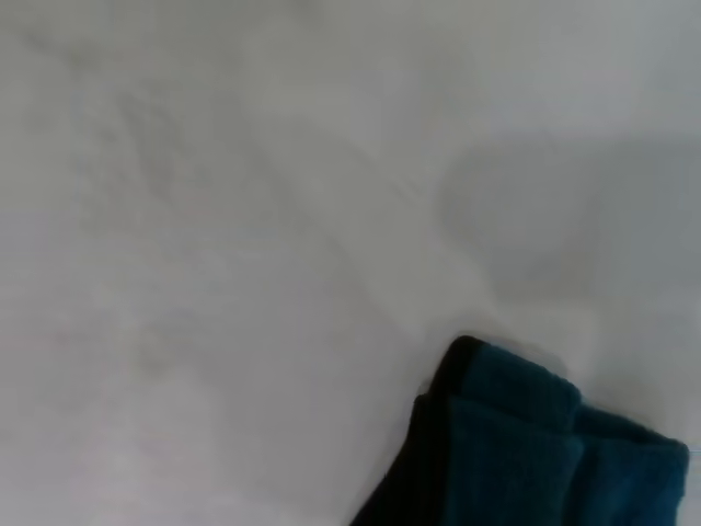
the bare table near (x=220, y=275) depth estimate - 20.0 cm
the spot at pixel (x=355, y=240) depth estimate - 20.7 cm
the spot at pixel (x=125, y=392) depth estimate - 19.6 cm
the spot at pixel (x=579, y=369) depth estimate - 21.7 cm
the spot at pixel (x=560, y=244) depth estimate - 21.8 cm
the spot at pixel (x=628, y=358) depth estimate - 22.0 cm
